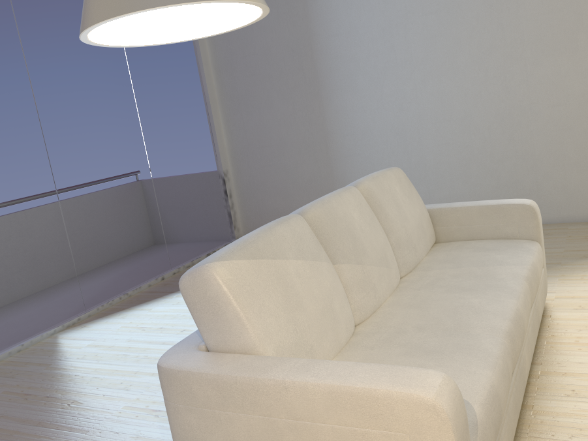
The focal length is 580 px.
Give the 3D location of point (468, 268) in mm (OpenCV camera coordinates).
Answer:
(817, 225, 2704)

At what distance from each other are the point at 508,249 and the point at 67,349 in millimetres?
2723

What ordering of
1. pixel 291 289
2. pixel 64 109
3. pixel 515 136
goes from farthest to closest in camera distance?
pixel 515 136 → pixel 64 109 → pixel 291 289

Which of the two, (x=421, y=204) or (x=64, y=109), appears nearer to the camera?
(x=421, y=204)

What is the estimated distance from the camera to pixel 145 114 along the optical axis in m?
5.04

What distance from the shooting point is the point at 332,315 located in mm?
2040

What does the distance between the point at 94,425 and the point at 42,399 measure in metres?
0.54

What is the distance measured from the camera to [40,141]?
410 cm

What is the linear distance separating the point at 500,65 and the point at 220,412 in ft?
12.9

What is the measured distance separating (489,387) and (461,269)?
3.59 ft

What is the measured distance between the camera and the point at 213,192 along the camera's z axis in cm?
582

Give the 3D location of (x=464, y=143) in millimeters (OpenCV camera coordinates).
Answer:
(1450, -656, 4876)

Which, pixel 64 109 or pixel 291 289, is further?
pixel 64 109

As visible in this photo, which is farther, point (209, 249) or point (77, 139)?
point (209, 249)

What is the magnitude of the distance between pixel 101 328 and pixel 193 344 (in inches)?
96.1

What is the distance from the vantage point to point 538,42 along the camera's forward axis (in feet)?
14.6

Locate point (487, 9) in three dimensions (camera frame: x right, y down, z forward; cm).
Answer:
(153, -168, 455)

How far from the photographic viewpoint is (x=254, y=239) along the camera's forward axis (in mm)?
1898

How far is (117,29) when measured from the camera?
0.51 m

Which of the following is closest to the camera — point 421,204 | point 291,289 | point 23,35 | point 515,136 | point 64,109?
point 291,289

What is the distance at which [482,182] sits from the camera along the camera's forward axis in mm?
4886

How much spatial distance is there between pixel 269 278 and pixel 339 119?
372cm

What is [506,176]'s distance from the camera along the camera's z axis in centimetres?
478
